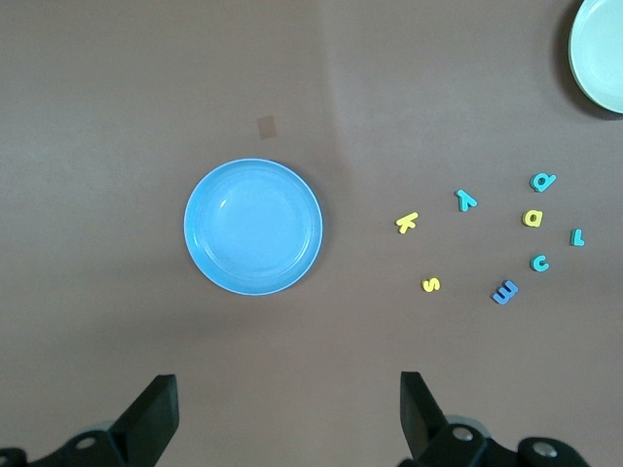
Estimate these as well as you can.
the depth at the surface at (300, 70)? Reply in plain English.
In camera coordinates, the surface at (300, 70) has a depth of 0.531 metres.
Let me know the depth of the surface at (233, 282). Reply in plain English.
From where the picture was taken, the surface at (233, 282) is about 0.560 metres away.
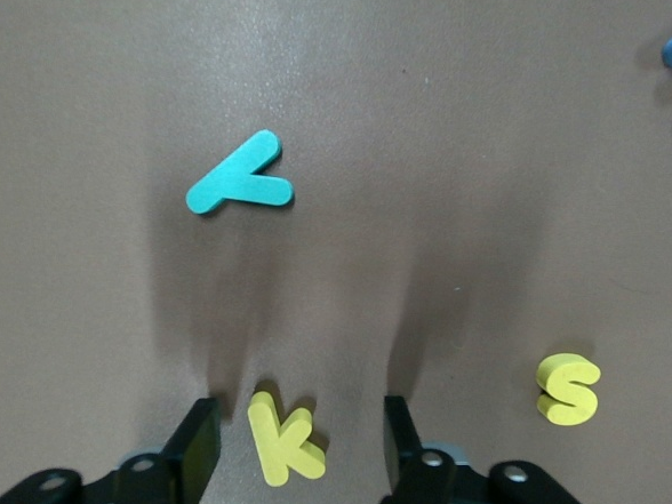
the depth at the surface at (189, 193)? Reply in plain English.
In camera coordinates, the surface at (189, 193) has a depth of 0.139 metres.
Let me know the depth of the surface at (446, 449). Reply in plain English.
From where the picture was taken, the surface at (446, 449) is about 0.167 metres away.
